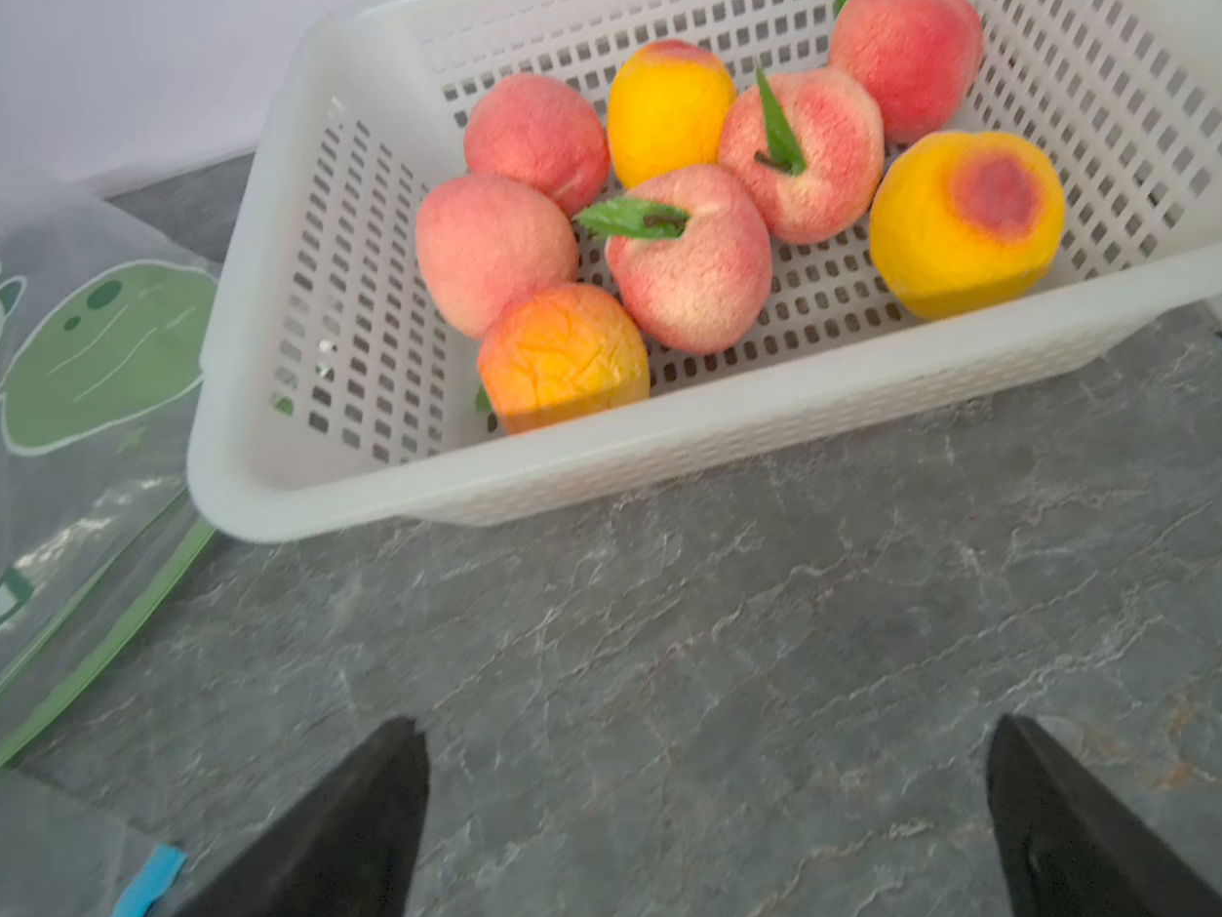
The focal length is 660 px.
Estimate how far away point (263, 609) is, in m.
0.284
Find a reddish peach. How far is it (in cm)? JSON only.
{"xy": [532, 138], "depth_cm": 30.5}
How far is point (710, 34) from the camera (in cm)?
34.1
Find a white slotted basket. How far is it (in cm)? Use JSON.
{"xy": [1214, 170], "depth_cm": 21.9}
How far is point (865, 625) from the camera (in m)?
0.240
